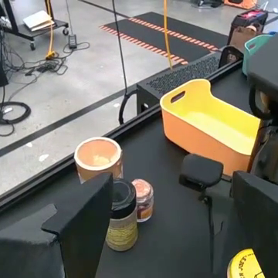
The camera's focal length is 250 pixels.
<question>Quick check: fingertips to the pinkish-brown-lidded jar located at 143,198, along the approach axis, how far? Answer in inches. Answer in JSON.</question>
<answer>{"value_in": 7.4}</answer>
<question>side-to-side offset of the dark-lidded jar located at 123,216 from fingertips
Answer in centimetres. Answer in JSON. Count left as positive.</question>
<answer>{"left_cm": 3.7}</answer>
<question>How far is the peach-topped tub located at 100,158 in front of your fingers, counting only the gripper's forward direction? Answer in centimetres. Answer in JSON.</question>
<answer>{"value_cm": 20.7}</answer>
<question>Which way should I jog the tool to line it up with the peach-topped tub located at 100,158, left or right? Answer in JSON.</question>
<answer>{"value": "left"}</answer>
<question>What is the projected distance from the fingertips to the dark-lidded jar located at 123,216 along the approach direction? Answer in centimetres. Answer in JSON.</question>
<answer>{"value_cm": 13.2}</answer>
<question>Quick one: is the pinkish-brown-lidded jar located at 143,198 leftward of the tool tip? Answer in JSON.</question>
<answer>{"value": true}</answer>
